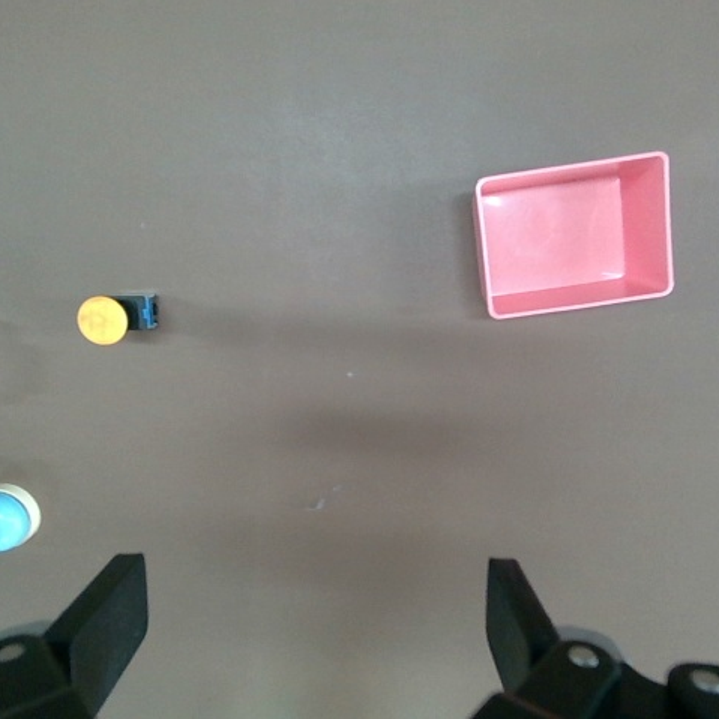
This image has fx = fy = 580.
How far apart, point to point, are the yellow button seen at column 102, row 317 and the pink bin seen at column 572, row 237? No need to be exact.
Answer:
16 inches
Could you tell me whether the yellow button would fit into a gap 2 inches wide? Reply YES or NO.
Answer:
YES
